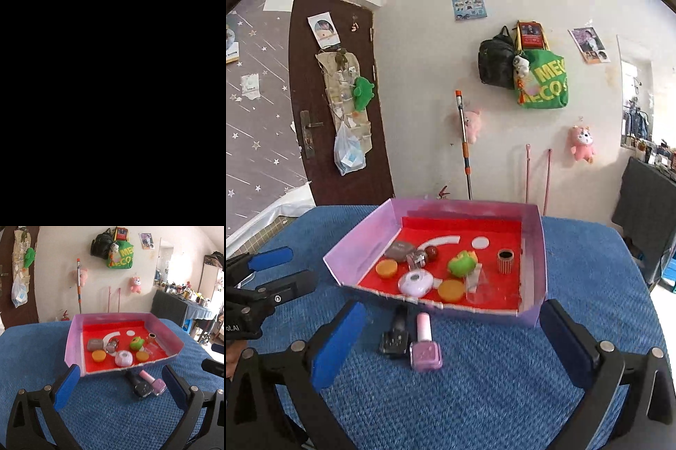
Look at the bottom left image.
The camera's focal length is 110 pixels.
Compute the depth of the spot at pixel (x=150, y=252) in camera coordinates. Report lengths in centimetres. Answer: 110.3 cm
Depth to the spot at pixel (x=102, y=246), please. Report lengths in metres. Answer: 0.842 m
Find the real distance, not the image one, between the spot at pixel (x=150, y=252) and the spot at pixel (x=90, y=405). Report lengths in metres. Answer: 1.777 m
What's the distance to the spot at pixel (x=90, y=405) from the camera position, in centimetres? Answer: 18.2 cm
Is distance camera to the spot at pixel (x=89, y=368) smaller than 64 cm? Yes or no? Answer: yes
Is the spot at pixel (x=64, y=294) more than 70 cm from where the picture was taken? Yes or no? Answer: yes
